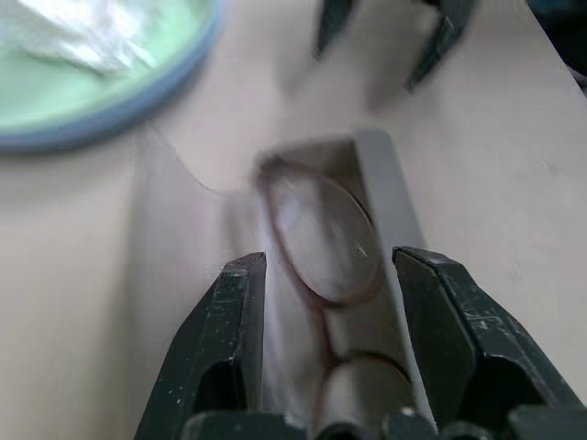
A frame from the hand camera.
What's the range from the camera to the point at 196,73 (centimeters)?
20.8

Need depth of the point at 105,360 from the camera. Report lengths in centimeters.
13.0

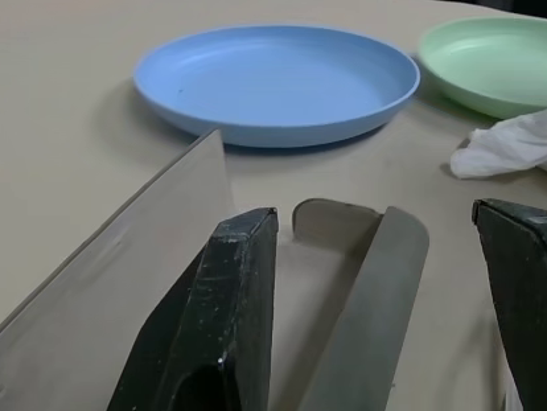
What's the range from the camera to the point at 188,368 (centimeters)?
6.4

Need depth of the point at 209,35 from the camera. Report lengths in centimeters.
41.9

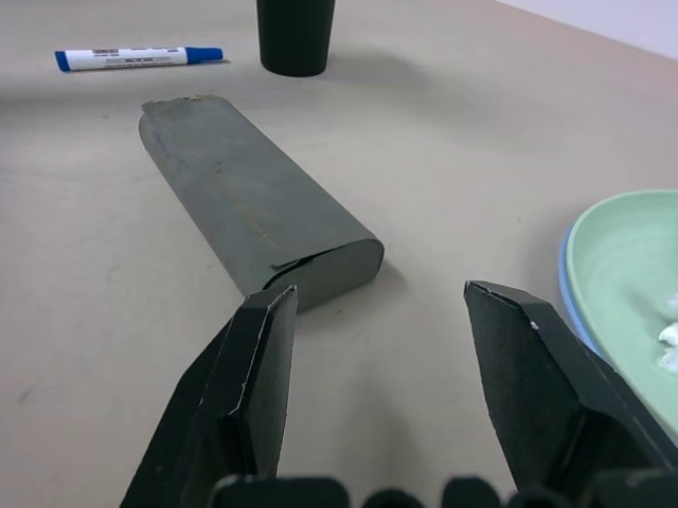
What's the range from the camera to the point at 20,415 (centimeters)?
11.7

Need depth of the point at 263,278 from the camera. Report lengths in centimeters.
13.6

